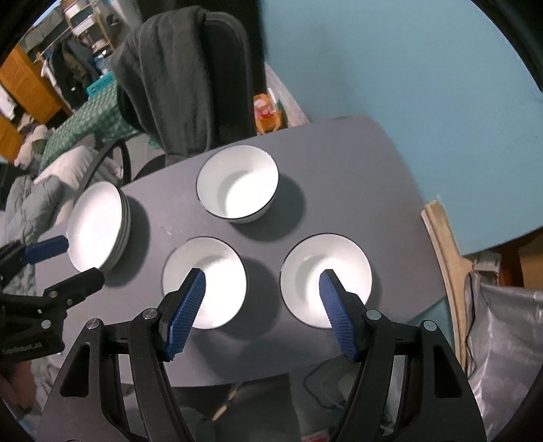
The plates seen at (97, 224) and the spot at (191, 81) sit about 33 centimetres from each other.
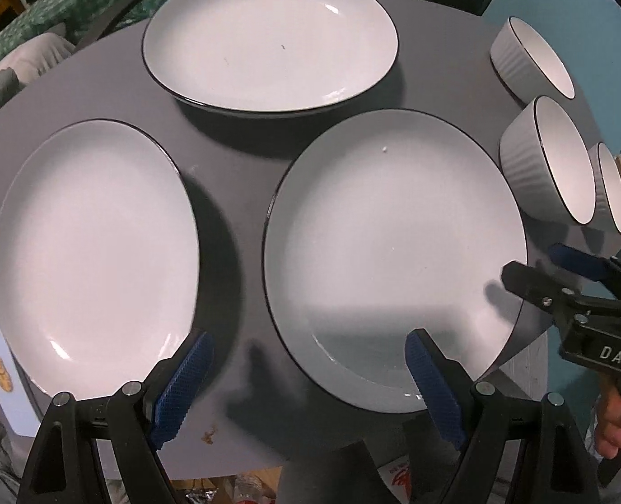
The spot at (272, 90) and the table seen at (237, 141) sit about 4 centimetres from each other.
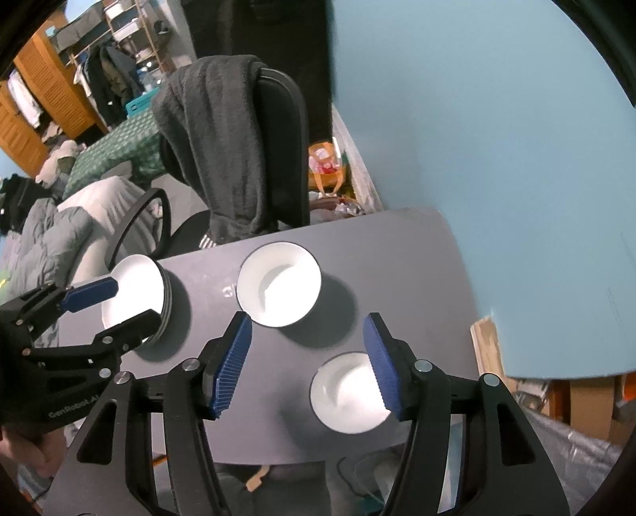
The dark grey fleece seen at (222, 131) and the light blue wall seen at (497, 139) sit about 43 centimetres from each other.
